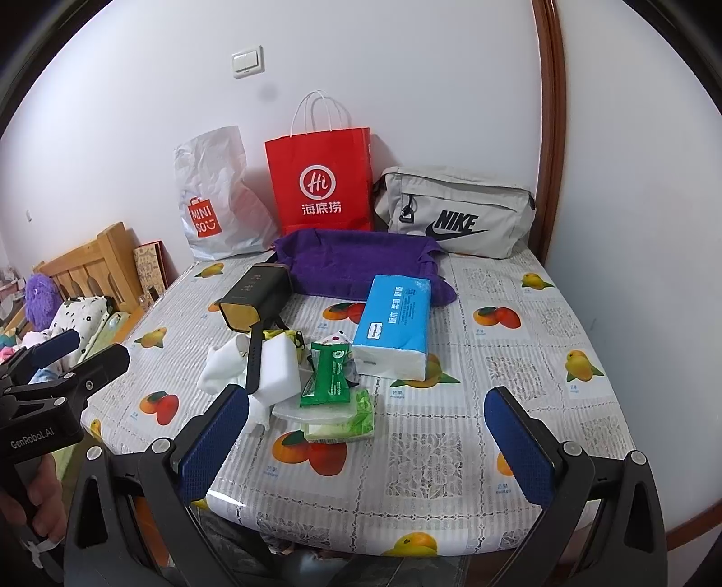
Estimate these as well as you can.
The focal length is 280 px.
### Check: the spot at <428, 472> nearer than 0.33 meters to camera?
yes

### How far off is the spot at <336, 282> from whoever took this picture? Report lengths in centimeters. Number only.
47.5

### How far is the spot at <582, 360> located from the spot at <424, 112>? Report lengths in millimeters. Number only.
649

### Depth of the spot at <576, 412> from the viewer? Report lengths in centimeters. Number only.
26.6

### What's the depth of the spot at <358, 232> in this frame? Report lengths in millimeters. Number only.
631

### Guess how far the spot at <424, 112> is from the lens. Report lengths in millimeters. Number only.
568

